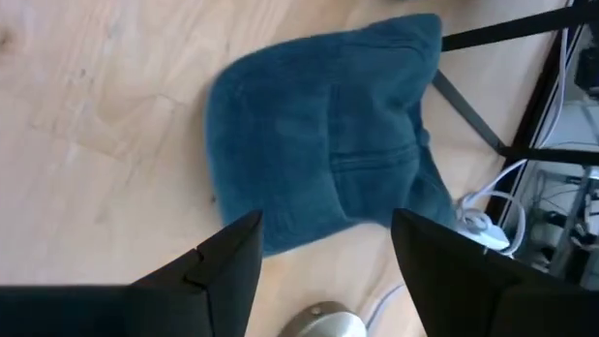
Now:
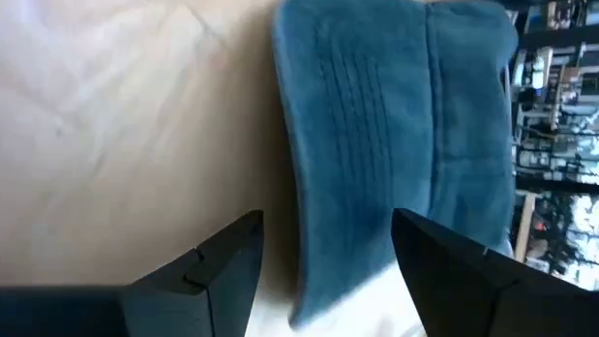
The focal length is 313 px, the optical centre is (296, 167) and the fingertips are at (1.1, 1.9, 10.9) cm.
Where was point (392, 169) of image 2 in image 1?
[283, 169]
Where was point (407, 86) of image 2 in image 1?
[303, 113]
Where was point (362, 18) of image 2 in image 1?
[273, 73]
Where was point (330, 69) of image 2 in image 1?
[236, 116]
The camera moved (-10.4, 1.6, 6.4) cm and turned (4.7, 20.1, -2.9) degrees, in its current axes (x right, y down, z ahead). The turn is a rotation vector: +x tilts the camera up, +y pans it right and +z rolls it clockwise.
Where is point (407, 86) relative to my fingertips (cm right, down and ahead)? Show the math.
Same point in image 1: (303, 113)
Lens distortion: small
With the camera's turn undone = (303, 113) rotated by (-4.7, -20.1, 2.9) degrees = (192, 135)
Disparity in x = 192 - 407 = -215 px
Pixels from centre = 192 - 296 = -104 px
Depth = (focal length * move right - pixels from centre * move ahead) / disparity = (313 * (-10.4) - (-104) * 6.4) / (-215) = (-3255.2 - (-665.6)) / (-215) = -2589.6 / (-215) = 12.0 cm
Right of the camera = (x - centre x) * depth / focal length = (407 - 296) * 12.0 / 313 = 4.3 cm
Down from the camera = (y - centre y) * depth / focal length = (86 - 167) * 12.0 / 313 = -3.1 cm
Offset = (right, down, depth) - fingertips = (4.3, -3.1, 12.0) - (1.1, 1.9, 10.9) = (3.2, -5.0, 1.1) cm
Between the fingers? no
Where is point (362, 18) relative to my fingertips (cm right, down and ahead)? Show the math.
Same point in image 1: (273, 73)
Lens distortion: small
With the camera's turn undone = (273, 73) rotated by (-4.7, -20.1, 2.9) degrees = (161, 89)
Disparity in x = 161 - 362 = -201 px
Pixels from centre = 161 - 296 = -135 px
Depth = (focal length * move right - pixels from centre * move ahead) / disparity = (313 * (-10.4) - (-135) * 6.4) / (-201) = (-3255.2 - (-864)) / (-201) = -2391.2 / (-201) = 11.9 cm
Right of the camera = (x - centre x) * depth / focal length = (362 - 296) * 11.9 / 313 = 2.5 cm
Down from the camera = (y - centre y) * depth / focal length = (18 - 167) * 11.9 / 313 = -5.7 cm
Offset = (right, down, depth) - fingertips = (2.5, -5.7, 11.9) - (1.1, 1.9, 10.9) = (1.4, -7.6, 1.0) cm
Between the fingers? no
